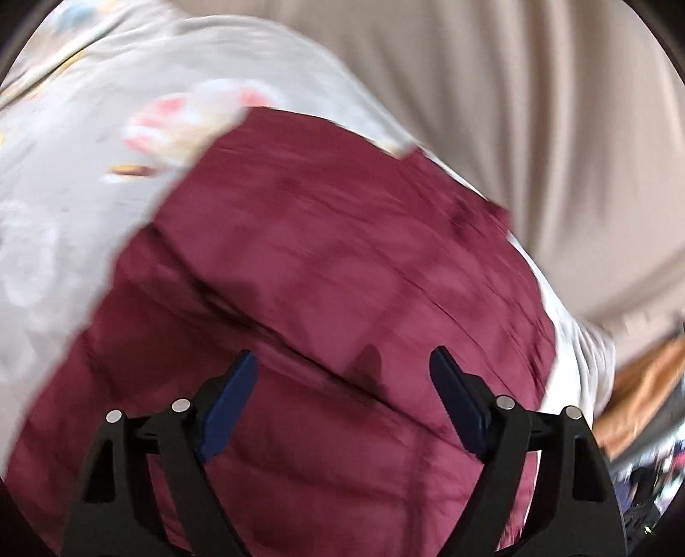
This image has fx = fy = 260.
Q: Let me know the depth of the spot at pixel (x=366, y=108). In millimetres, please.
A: That's 348 mm.
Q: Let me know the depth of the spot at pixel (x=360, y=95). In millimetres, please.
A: That's 338 mm.
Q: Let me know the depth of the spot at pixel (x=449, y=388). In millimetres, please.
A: That's 88 mm.
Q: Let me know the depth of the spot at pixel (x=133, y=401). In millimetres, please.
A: That's 108 mm.
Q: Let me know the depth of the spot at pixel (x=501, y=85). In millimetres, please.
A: That's 228 mm.
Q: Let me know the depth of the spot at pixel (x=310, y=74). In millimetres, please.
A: That's 299 mm.
